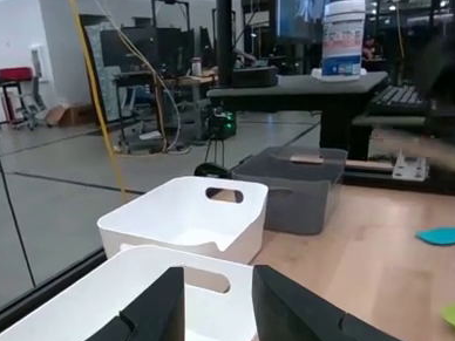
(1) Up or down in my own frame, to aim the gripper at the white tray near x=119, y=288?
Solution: Down
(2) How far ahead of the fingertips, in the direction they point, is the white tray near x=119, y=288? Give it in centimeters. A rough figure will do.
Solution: 19 centimeters
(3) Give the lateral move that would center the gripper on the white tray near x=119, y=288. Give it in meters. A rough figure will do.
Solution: Left: 0.06 meters
